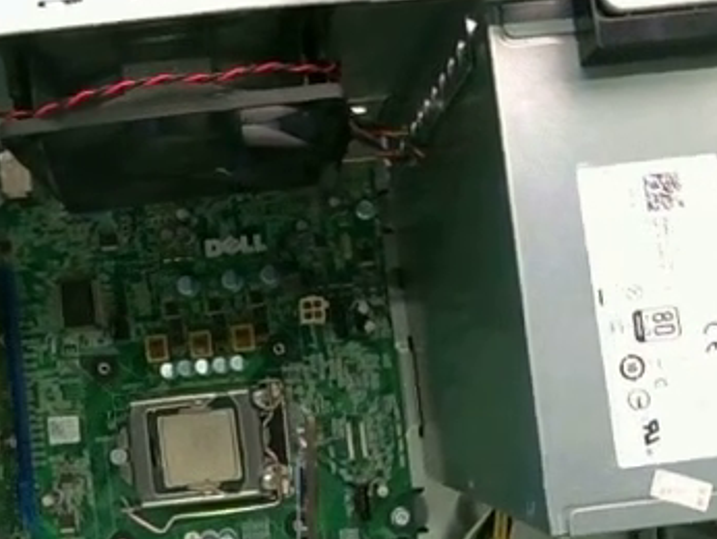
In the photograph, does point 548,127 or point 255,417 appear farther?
point 255,417

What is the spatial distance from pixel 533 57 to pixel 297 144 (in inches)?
3.14

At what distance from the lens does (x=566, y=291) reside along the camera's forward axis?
220 mm

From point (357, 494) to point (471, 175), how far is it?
0.15 metres

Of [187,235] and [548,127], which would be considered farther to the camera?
[187,235]

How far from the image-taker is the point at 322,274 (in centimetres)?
35.6

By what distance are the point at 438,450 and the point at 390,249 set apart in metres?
0.09

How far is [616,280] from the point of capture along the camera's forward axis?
22.2cm

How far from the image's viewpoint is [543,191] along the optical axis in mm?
224

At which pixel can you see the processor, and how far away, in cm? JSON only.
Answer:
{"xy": [197, 450], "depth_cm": 33.2}

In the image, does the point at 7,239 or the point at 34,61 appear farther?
the point at 7,239

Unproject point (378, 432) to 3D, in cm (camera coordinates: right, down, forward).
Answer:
(0.8, 6.9, 35.0)

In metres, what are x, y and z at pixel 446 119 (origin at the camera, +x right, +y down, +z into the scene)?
(0.027, -0.048, 0.276)

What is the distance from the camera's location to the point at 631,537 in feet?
1.20

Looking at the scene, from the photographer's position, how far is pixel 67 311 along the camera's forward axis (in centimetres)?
33.6

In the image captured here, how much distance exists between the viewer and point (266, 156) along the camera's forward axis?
0.921 ft

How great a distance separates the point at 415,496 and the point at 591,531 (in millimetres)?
152

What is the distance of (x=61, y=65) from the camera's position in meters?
0.21
